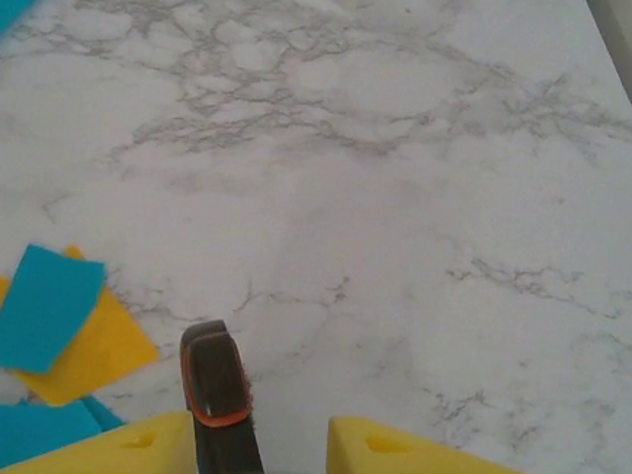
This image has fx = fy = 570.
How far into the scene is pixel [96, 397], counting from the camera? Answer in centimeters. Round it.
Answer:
Looks like 24 centimeters.
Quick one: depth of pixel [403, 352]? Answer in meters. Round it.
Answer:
It's 0.30 meters away.
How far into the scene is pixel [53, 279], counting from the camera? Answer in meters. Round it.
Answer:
Roughly 0.25 meters from the viewpoint.
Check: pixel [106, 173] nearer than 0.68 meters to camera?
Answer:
yes
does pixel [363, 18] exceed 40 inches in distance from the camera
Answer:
no
